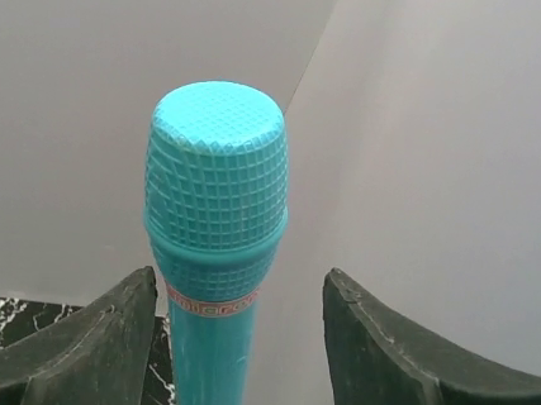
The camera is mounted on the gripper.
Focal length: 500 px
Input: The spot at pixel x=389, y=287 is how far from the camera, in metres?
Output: about 0.364 metres
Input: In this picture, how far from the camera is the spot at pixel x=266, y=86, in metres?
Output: about 0.622 metres
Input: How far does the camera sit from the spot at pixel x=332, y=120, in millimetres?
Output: about 510 millimetres
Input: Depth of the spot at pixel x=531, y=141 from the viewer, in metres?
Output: about 0.270 metres
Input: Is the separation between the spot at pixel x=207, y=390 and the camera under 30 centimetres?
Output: yep
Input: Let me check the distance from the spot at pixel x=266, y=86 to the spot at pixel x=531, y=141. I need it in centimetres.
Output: about 39.6 centimetres
